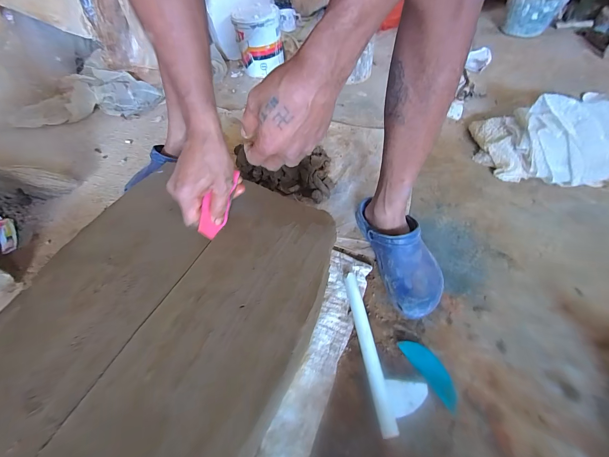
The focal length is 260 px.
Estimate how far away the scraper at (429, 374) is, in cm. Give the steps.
Endpoints: (399, 341), (455, 409)
True size ≈ 15.1 cm
Size in the image = sqrt((455 - 399)^2 + (409 - 341)^2) = 88 px
Distance from the camera = focal length * true size / size in the image = 260 * 15.1 / 88 = 44.6 cm
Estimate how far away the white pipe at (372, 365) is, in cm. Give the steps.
Endpoints: (348, 272), (391, 437)
True size ≈ 31.2 cm
Size in the image = sqrt((391 - 348)^2 + (437 - 272)^2) = 171 px
Distance from the camera = focal length * true size / size in the image = 260 * 31.2 / 171 = 47.4 cm
